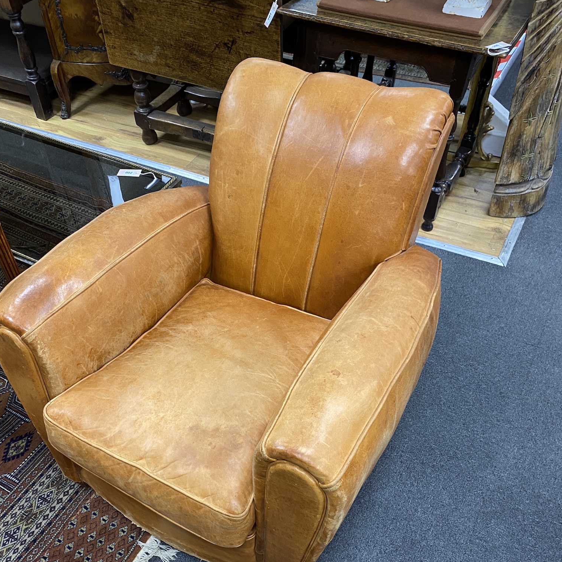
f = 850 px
Input: Give the 3D distance separating the leather seat cushion at (188, 407) and the leather armchair backrest at (317, 181).
Output: Roughly 0.59m
Input: Compare the depth of the chair armrest at (342, 413) and the small wooden side table at (410, 50). Which is farther?
Output: The small wooden side table
Input: Does the leather seat cushion measure wider than 0.33m across?
Output: Yes
